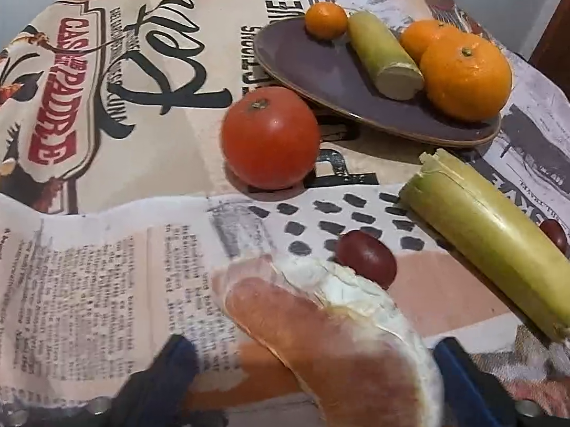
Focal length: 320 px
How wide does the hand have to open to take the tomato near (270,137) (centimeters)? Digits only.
4.6
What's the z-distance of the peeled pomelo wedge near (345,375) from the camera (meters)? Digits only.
0.100
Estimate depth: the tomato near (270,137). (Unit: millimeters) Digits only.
129
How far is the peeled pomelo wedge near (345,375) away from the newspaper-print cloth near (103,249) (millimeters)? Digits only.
121
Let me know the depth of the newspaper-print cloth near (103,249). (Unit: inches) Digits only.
5.1
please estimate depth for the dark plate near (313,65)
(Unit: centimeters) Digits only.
20.6
